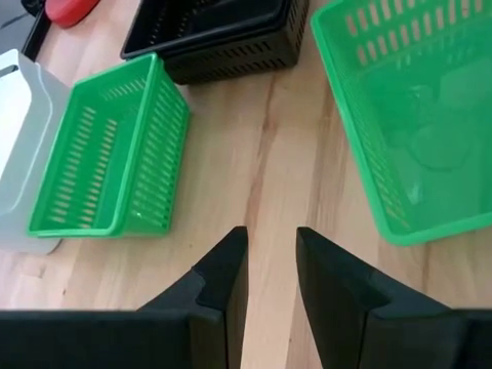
in-plane offset from the gripper axis to the black basket at (226,39): 23mm to the left; 76mm up
lateral correction for the green basket at (110,179): left
the green basket at (110,179) forward separation from the jaw tips along the approach axis: 225mm
